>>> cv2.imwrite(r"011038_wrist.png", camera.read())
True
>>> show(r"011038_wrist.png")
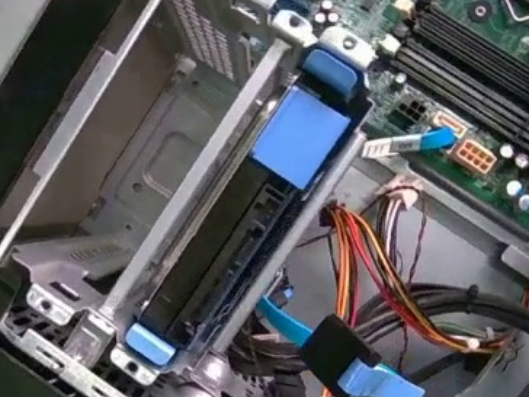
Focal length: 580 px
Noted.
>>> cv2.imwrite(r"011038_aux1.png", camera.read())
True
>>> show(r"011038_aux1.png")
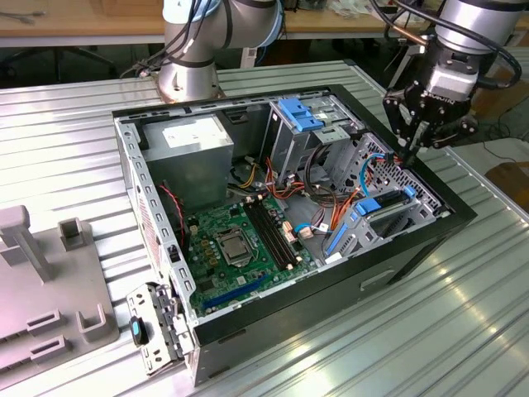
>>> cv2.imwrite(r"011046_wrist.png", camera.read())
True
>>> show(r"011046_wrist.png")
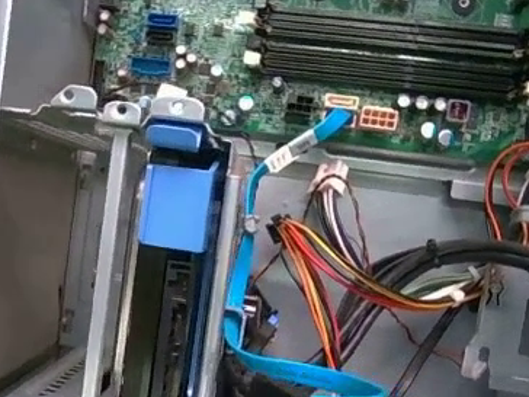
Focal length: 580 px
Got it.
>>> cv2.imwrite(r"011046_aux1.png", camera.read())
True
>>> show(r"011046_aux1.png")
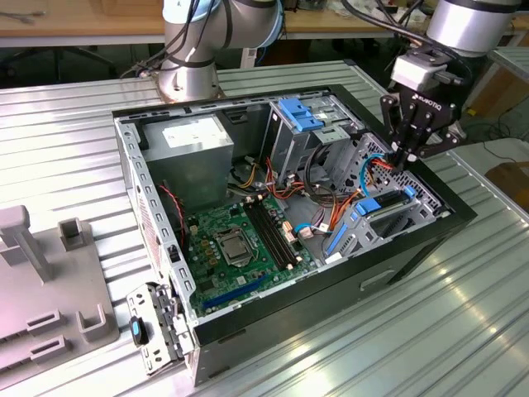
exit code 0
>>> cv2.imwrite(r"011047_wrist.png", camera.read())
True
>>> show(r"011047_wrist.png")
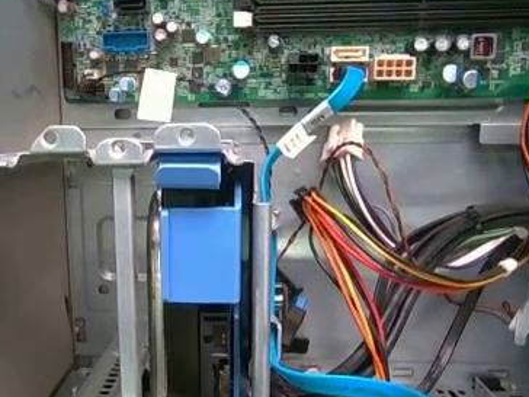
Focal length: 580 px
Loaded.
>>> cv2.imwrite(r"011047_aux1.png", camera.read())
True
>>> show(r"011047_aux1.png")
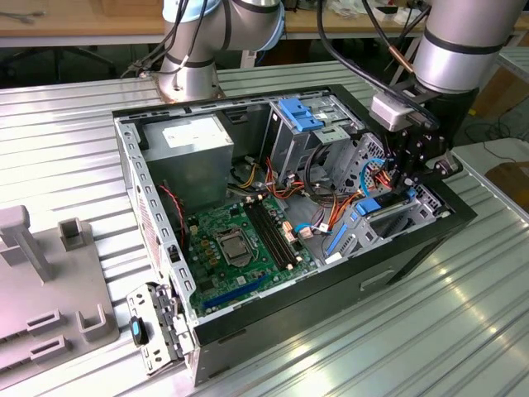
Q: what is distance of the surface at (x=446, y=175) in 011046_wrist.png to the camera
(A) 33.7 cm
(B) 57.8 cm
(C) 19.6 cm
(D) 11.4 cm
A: (A)
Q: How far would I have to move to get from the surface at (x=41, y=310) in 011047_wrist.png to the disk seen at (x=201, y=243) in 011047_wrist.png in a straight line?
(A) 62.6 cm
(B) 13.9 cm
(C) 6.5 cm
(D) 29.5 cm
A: (B)
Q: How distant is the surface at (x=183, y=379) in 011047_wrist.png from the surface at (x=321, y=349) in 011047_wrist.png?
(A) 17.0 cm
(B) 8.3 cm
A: (A)
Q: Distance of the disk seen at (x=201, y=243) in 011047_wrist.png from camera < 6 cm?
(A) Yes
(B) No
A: (B)
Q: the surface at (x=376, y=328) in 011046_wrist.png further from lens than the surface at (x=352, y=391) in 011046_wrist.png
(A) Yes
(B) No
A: (A)
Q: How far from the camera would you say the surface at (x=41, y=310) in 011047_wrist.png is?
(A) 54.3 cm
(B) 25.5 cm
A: (B)
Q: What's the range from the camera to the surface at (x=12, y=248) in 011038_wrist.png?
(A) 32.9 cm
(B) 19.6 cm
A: (B)
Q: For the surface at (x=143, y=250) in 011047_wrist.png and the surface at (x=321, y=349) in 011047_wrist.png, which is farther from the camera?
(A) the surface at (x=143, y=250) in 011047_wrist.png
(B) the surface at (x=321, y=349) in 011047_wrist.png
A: (B)
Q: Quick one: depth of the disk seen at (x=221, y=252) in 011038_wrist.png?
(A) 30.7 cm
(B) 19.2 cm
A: (B)
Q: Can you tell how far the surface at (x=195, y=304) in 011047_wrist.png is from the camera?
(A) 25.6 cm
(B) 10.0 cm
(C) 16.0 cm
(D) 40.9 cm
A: (C)
